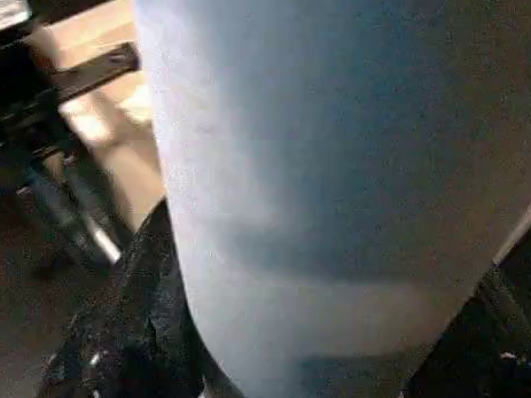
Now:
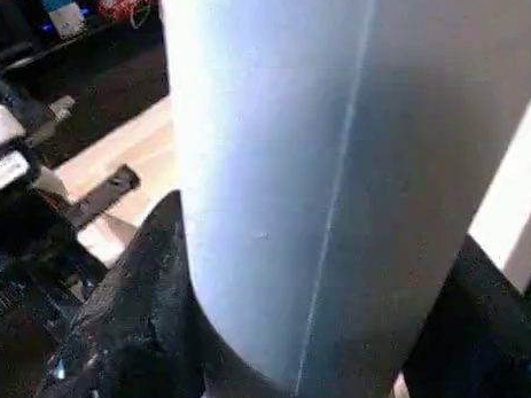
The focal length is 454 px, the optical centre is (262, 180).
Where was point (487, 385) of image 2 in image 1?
on the gripper
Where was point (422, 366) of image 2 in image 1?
on the gripper
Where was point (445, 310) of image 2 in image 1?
on the gripper
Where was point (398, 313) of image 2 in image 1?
on the gripper
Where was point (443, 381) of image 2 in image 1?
on the gripper
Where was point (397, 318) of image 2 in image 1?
on the gripper
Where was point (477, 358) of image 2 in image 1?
on the gripper
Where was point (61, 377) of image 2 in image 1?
on the gripper
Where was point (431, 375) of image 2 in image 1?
on the gripper
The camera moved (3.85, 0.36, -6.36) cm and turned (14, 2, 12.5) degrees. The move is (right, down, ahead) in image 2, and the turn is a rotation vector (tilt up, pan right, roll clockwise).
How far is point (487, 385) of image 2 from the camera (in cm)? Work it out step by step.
Same point in image 1: it moves with the camera, so can't triangulate
Depth by eye ≈ 6.4 cm
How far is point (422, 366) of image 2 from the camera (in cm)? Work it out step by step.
Same point in image 1: it moves with the camera, so can't triangulate
Depth by eye ≈ 7.8 cm
